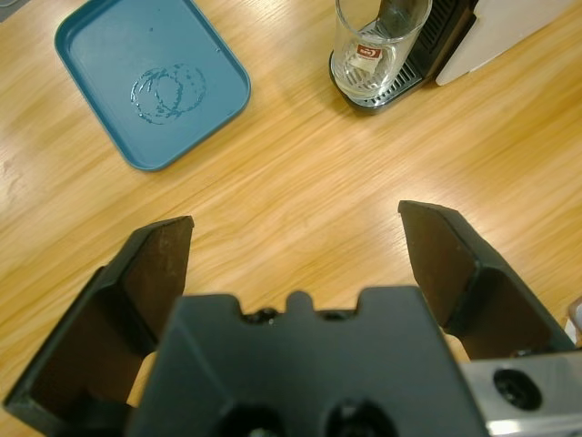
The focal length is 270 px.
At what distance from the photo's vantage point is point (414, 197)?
11.65 inches

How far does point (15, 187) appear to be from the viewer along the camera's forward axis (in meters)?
0.32

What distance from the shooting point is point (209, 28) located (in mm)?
312

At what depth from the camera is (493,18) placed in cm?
20.6

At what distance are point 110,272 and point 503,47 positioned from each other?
405 mm

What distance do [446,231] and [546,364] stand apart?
4.7cm

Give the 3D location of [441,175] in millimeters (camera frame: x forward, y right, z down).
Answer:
(295, 158, -66)

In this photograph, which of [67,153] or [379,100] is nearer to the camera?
[379,100]

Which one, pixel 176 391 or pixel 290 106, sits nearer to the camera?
pixel 176 391

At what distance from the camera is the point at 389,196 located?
0.30 m

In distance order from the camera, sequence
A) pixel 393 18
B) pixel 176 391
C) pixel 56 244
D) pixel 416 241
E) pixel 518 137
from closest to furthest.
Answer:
1. pixel 176 391
2. pixel 416 241
3. pixel 393 18
4. pixel 518 137
5. pixel 56 244

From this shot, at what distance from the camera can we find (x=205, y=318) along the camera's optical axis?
5.4 centimetres

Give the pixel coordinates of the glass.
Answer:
[377,45]

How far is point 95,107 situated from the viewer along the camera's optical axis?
31.7cm

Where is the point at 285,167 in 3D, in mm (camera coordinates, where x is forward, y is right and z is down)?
(306, -13, -78)

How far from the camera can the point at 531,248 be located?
0.937 feet

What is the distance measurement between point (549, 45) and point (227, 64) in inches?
14.67

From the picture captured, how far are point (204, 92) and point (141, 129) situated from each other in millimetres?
86
